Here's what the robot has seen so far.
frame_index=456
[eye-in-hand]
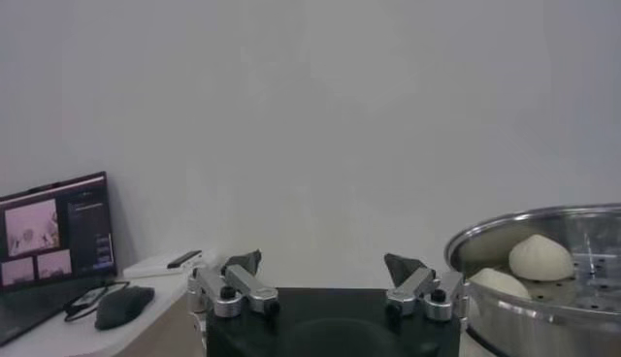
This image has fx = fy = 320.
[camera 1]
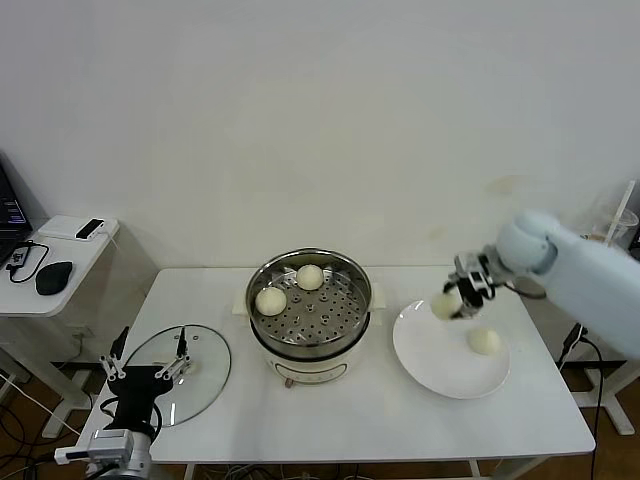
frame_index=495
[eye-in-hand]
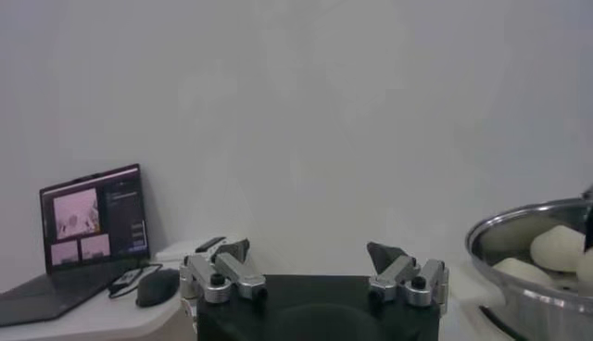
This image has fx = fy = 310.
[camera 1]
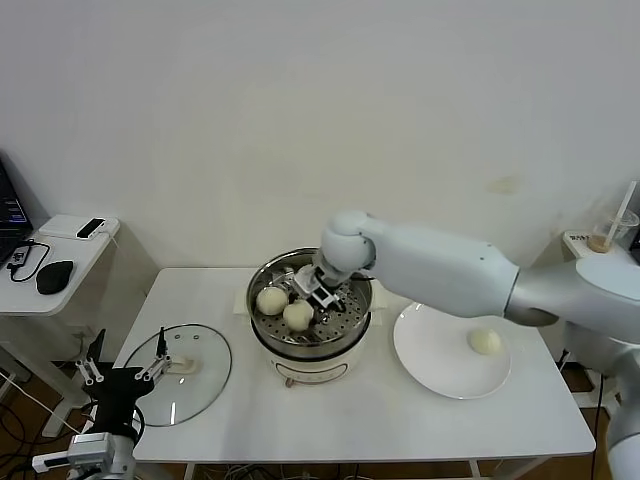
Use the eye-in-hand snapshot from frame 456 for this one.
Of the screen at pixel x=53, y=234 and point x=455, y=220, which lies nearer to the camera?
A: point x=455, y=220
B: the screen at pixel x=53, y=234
A
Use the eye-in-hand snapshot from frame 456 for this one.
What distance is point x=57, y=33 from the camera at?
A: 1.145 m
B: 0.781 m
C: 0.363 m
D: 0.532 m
B
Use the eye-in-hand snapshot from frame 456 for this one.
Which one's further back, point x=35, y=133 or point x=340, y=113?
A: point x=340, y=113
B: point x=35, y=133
B
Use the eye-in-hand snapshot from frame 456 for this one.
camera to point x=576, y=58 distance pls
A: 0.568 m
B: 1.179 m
A
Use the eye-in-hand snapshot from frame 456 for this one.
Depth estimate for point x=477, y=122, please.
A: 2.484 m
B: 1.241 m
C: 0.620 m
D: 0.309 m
C
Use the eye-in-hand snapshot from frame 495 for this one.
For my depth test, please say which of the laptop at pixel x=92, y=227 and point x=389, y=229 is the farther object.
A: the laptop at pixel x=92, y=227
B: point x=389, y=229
A
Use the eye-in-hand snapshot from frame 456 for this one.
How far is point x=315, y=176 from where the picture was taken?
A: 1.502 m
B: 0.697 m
B
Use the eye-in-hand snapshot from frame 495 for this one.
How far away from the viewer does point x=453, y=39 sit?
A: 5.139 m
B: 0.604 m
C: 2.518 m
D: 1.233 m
B
